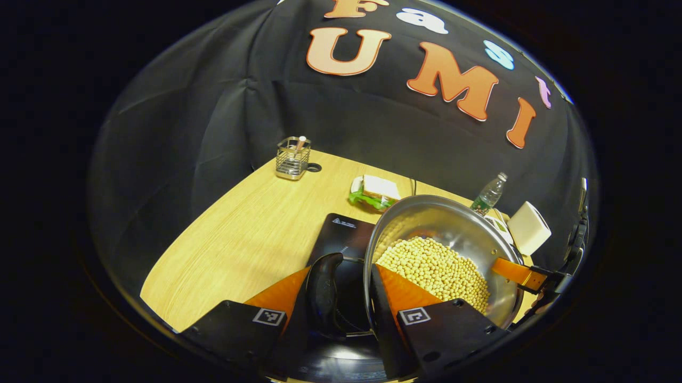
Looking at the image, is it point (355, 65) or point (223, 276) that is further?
point (355, 65)

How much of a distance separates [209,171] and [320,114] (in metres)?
0.522

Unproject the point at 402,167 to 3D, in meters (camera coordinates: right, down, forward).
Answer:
(0.262, -0.115, 0.669)

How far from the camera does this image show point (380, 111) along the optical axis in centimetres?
55.4

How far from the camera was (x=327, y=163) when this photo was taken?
61.9 cm

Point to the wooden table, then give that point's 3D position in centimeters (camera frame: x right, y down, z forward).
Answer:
(240,244), at (-17.4, 10.5, 24.9)

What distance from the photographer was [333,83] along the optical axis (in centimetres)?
52.9

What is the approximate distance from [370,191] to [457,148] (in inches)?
17.89

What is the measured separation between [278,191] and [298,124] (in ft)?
1.449

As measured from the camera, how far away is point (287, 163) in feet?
1.442

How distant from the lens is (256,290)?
0.189 meters

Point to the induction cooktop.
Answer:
[341,234]

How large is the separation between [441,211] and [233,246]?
0.349 metres

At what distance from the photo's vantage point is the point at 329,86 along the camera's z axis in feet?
1.779

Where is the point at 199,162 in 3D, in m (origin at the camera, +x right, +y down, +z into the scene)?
(-0.520, -0.123, 0.463)

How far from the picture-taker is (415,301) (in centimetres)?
7.2

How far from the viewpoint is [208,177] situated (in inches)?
20.63

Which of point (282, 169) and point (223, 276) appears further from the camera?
point (282, 169)

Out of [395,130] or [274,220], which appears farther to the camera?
[395,130]
